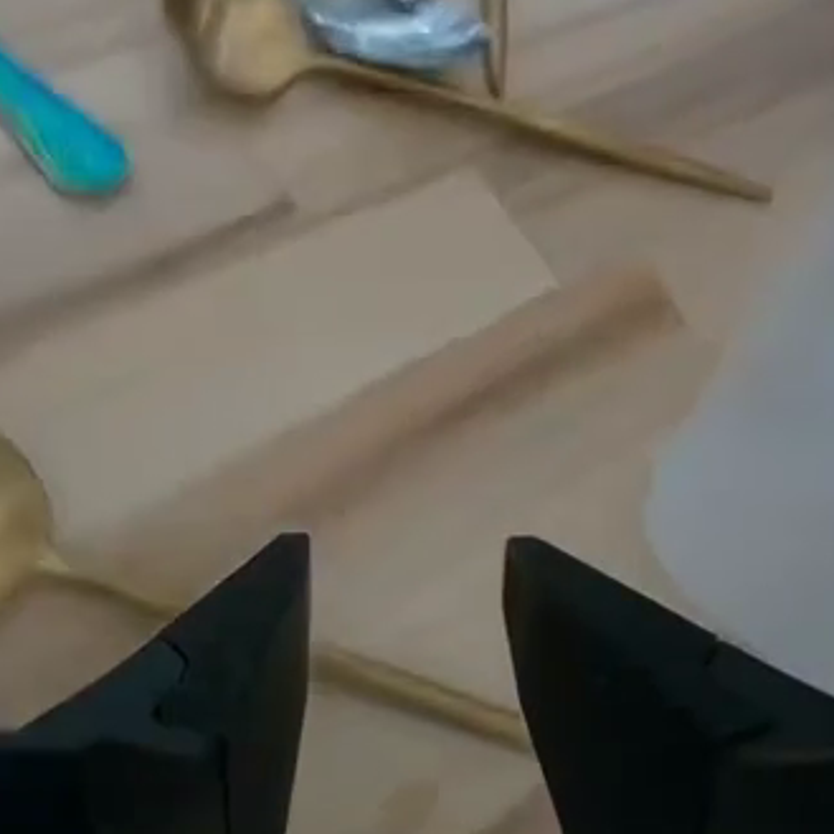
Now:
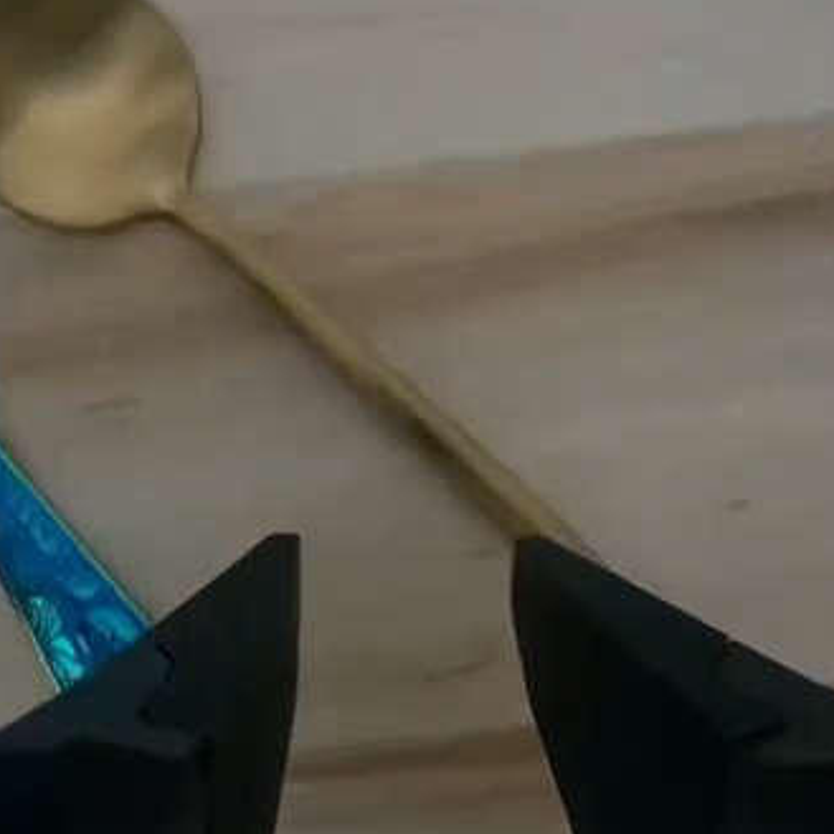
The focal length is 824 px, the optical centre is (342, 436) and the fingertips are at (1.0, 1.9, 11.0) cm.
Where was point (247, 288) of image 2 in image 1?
[127, 611]
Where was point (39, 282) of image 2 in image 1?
out of view
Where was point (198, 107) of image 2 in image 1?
[42, 490]
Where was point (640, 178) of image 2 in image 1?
[373, 417]
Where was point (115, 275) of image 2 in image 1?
[12, 642]
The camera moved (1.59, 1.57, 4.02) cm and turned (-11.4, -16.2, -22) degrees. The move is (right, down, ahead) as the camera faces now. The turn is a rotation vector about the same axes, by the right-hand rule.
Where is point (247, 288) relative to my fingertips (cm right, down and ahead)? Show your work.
Match in image 1: (127, 611)
Lens distortion: small
With the camera's turn undone = (127, 611) rotated by (11.4, 16.2, 22) degrees = (345, 399)
Disparity in y = 399 - 288 = 111 px
Pixels from centre = 399 - 436 = -37 px
Depth = (focal length * move down - pixels from centre * move ahead) / disparity = (824 * 1.57 - (-37) * 4.02) / 111 = (1293.68 - (-148.74)) / 111 = 1442.42 / 111 = 13.0 cm
Right of the camera = (x - centre x) * depth / focal length = (247 - 342) * 13.0 / 824 = -1.5 cm
Down from the camera = (y - centre y) * depth / focal length = (288 - 436) * 13.0 / 824 = -2.3 cm
From the fingertips = (right, down, depth) - fingertips = (-1.5, -2.3, 13.0) - (1.0, 1.9, 11.0) = (-2.5, -4.2, 2.0) cm
Would the fingertips close on that exact spot? no
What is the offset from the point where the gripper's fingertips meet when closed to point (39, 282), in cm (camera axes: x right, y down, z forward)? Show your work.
Match in image 1: out of view, so can't triangulate
Depth ≈ 13.4 cm
Right of the camera = (x - centre x) * depth / focal length = (39 - 342) * 13.4 / 824 = -4.9 cm
Down from the camera = (y - centre y) * depth / focal length = (282 - 436) * 13.4 / 824 = -2.5 cm
From the fingertips = (right, down, depth) - fingertips = (-4.9, -2.5, 13.4) - (1.0, 1.9, 11.0) = (-5.9, -4.4, 2.4) cm
Would the fingertips close on that exact spot? no
